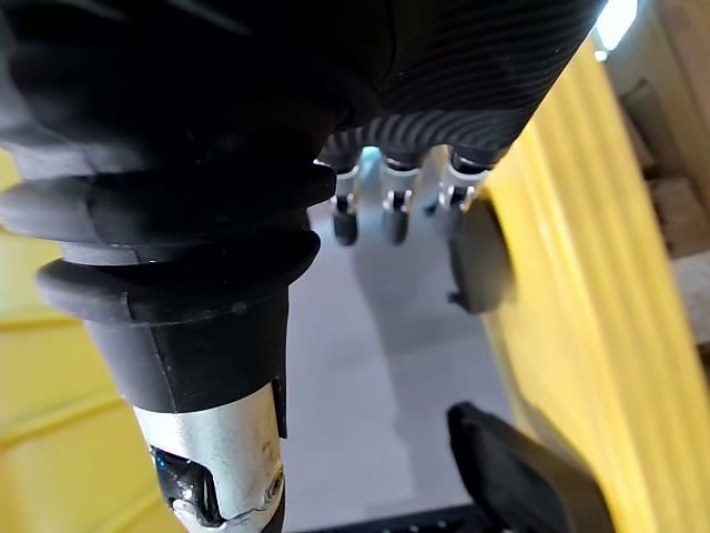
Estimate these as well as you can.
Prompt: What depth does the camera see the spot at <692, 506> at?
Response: about 20.6 centimeters

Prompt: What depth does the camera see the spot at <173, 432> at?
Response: about 8.4 centimeters

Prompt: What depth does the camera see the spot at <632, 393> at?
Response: about 21.6 centimeters

